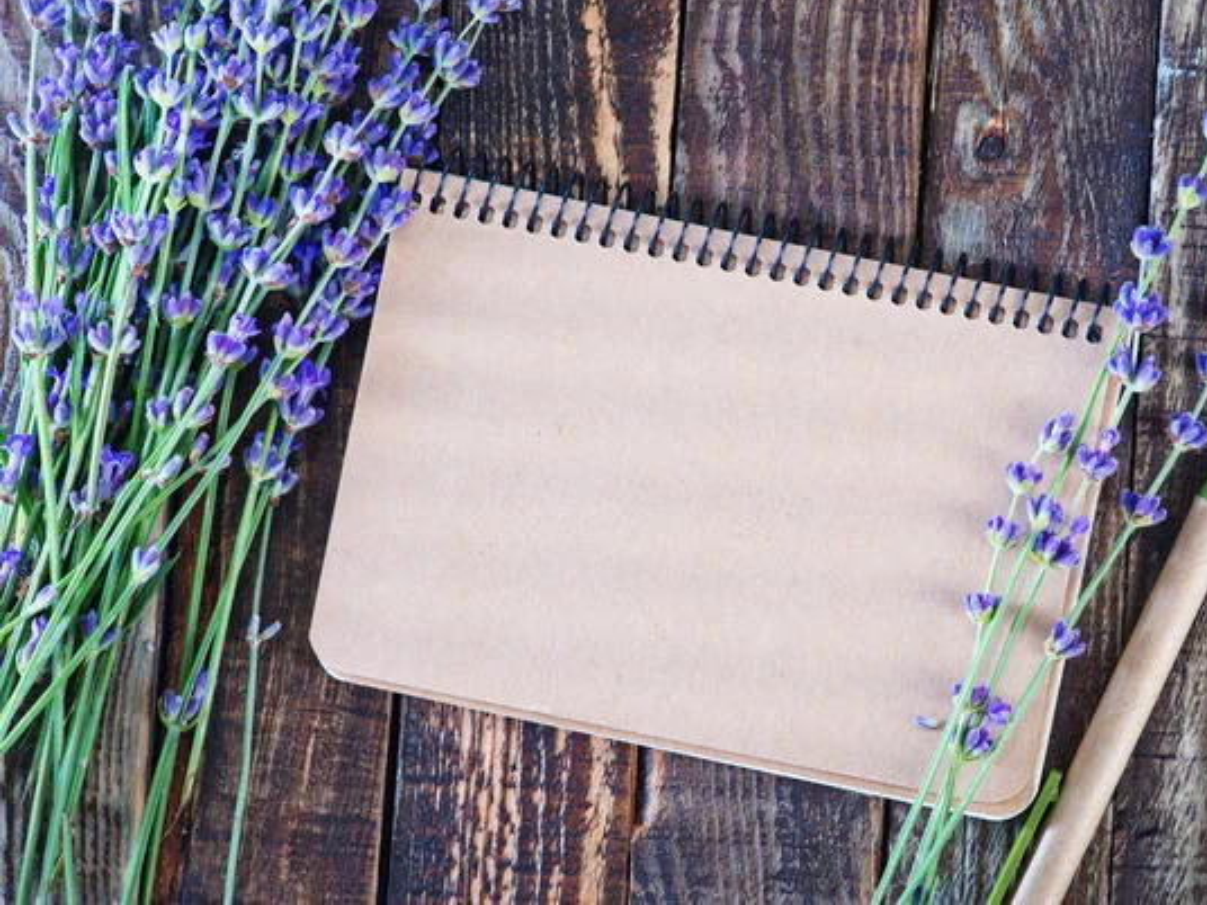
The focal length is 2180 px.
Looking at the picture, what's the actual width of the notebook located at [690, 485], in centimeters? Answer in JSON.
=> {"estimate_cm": 18.3}
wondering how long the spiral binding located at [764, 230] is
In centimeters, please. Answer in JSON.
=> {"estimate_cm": 17.5}
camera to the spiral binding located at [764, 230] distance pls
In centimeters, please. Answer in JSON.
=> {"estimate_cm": 54.8}
